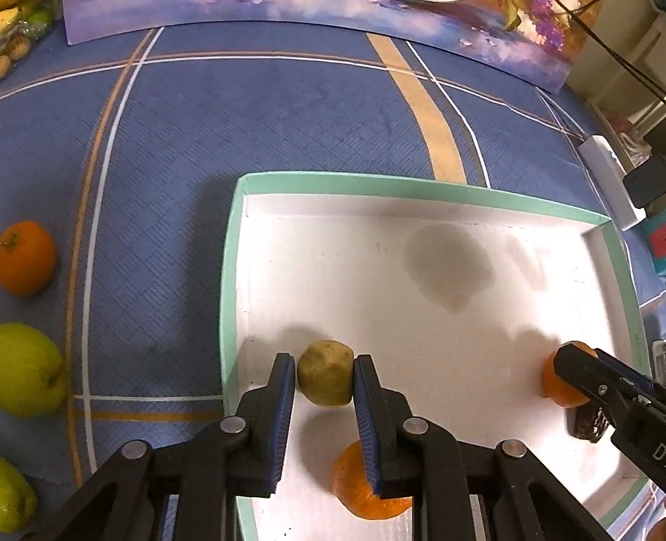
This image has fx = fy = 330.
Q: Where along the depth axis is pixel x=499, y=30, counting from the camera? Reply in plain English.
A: Seen from the camera, pixel x=499, y=30 lies at a depth of 25.7 cm.
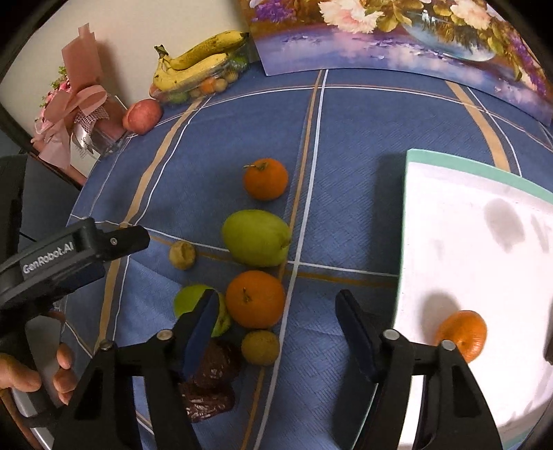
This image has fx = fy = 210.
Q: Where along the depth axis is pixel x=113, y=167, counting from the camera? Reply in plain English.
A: Seen from the camera, pixel x=113, y=167 lies at a depth of 34.8 cm.
